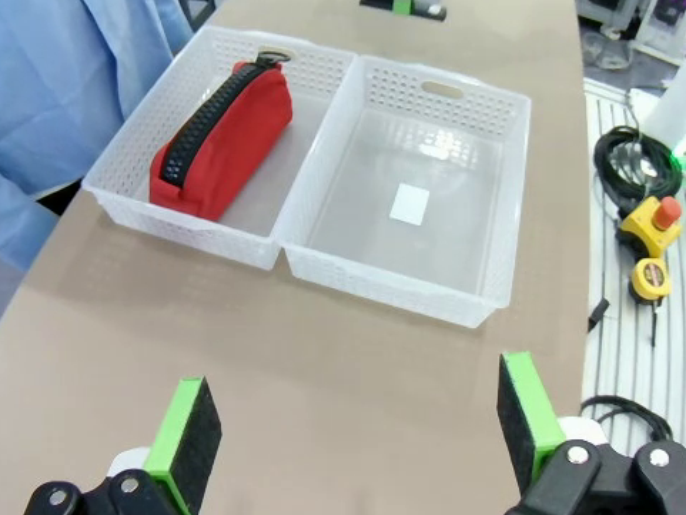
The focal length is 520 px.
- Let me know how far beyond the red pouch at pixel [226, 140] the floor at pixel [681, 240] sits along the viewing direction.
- roughly 23.0 centimetres
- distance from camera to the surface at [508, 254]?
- roughly 47.1 centimetres
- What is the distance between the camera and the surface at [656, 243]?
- roughly 66.9 centimetres
